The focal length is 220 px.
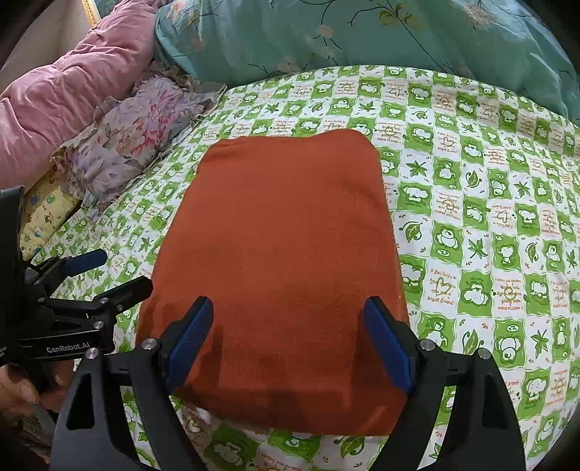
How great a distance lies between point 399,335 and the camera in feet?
0.25

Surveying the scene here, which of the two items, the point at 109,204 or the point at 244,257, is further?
the point at 109,204

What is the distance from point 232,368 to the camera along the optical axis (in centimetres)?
13.2

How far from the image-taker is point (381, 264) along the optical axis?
140mm

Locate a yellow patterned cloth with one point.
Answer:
[43,214]

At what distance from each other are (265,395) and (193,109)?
0.54 m

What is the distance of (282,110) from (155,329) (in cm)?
35.4

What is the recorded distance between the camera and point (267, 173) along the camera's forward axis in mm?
223

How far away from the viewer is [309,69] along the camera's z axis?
0.34 m

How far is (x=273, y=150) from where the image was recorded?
0.810ft

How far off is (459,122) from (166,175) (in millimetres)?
506

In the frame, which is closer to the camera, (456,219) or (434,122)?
(456,219)

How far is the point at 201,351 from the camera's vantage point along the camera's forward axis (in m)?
0.14

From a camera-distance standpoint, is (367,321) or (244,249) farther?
(244,249)

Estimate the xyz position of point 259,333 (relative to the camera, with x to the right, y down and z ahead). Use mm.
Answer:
(-19, 62, 139)

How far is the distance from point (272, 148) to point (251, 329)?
7.91 inches

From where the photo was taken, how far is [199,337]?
93 millimetres

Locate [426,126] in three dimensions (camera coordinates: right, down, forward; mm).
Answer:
(187, -152, 229)
